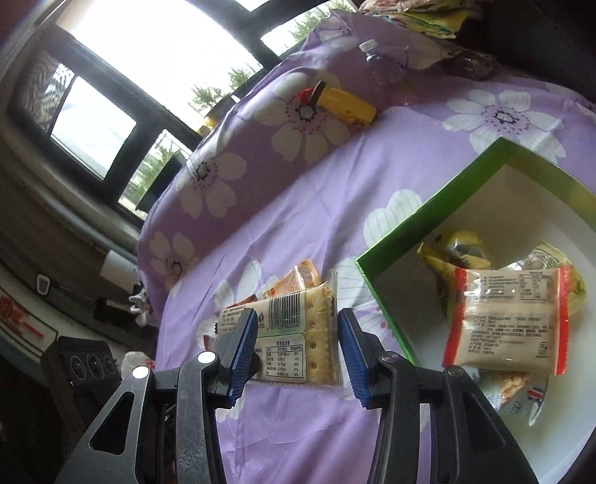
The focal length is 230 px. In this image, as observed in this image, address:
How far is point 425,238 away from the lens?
18.6cm

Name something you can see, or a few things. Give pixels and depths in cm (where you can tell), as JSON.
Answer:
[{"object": "red-edged clear packet", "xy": [507, 320]}, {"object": "yellow packet", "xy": [455, 250], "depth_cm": 15.1}]

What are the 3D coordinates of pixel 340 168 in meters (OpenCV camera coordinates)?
(0.080, -0.157, 0.389)

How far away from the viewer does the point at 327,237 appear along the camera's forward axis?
12.92 inches

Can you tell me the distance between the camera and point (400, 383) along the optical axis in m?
0.063

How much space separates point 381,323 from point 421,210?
0.116 meters

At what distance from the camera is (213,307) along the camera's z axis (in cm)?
42.6

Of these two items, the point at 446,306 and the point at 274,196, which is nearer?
the point at 446,306

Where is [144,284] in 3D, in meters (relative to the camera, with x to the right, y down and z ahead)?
(-0.523, 0.103, 0.664)

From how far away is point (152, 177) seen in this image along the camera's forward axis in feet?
3.796

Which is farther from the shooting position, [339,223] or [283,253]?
[283,253]

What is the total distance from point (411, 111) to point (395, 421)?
1.523 ft

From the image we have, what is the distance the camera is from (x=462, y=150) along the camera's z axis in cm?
23.3

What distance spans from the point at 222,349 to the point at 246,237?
42.2 centimetres

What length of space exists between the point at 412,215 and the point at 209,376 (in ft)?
0.582

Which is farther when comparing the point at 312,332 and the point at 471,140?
the point at 471,140

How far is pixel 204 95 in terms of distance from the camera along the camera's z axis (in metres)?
0.956

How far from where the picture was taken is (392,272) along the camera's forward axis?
20.4 centimetres
